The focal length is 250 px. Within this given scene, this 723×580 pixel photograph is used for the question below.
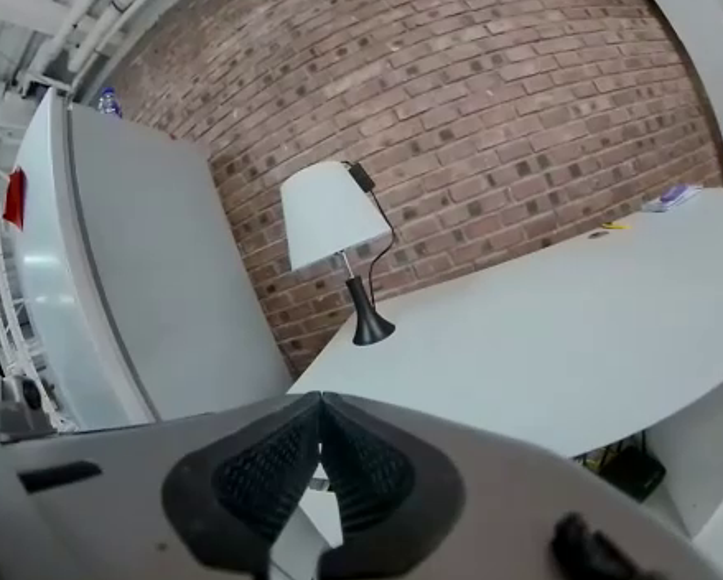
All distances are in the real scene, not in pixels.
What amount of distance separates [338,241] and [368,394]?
0.248 meters

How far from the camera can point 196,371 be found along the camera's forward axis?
0.497 m

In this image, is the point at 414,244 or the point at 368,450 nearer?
the point at 368,450

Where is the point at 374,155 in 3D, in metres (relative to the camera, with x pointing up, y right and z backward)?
(0.423, 0.051, -0.726)

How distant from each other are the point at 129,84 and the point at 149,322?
4.900 feet

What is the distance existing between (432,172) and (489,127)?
239 millimetres

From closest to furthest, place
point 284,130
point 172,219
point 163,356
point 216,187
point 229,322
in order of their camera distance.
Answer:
point 163,356 < point 172,219 < point 229,322 < point 284,130 < point 216,187

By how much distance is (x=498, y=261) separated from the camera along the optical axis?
74.9 centimetres

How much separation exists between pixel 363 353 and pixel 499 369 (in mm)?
259

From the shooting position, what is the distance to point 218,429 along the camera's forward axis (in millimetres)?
66

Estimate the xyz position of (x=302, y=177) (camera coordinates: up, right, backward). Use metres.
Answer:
(0.211, -0.107, -0.426)

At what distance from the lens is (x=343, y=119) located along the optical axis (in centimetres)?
70.6

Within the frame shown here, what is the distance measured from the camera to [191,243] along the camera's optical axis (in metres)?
0.590

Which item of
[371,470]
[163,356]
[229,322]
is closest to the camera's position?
[371,470]

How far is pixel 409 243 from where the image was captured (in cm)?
77.8

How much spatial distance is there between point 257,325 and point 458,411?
0.705m

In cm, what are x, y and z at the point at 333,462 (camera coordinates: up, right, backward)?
(-7.6, -1.0, -9.9)

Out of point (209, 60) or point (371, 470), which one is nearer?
point (371, 470)

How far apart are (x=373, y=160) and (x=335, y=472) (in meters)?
0.800

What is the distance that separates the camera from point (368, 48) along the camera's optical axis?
625mm

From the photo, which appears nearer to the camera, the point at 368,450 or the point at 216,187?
the point at 368,450

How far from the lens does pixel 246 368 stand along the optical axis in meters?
0.674

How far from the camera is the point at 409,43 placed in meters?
0.605
